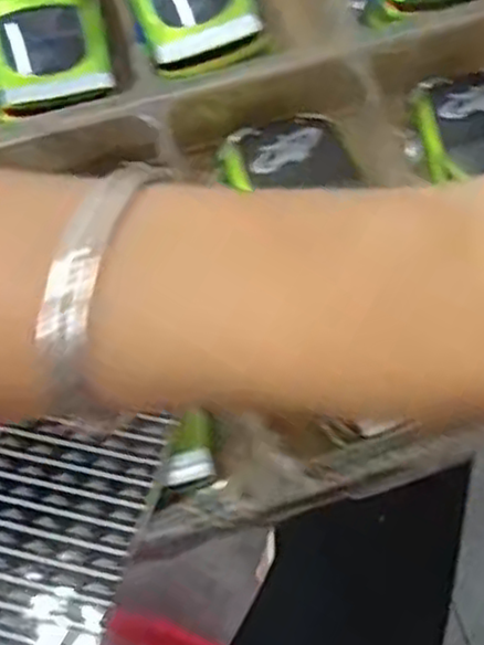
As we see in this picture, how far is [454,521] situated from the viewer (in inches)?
21.39

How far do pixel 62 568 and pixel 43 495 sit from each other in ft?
0.076

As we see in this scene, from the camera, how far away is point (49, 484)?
24.3 cm

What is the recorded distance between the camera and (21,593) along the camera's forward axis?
0.229 m

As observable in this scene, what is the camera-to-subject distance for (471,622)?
3.267 ft

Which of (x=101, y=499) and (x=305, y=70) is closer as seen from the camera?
(x=101, y=499)

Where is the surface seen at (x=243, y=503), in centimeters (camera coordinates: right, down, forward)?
(0.1, 5.6, 24.2)

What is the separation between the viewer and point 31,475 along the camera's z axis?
244mm

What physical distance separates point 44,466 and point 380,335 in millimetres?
135

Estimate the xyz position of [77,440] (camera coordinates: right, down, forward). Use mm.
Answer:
(-52, 37, 250)

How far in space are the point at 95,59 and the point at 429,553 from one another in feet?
1.319

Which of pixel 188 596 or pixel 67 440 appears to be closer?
pixel 67 440

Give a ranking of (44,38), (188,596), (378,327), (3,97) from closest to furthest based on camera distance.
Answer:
(378,327) → (3,97) → (44,38) → (188,596)

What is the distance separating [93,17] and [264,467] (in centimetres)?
19.1

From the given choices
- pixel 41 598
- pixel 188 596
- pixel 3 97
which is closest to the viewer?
pixel 41 598

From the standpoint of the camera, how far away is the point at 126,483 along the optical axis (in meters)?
0.242

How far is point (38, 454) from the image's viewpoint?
24.9cm

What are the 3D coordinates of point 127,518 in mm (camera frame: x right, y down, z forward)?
(-34, 59, 236)

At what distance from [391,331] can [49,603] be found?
0.136 m

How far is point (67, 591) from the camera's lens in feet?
0.744

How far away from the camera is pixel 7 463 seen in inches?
9.71

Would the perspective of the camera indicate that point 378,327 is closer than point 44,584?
Yes

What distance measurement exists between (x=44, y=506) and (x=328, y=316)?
129 millimetres
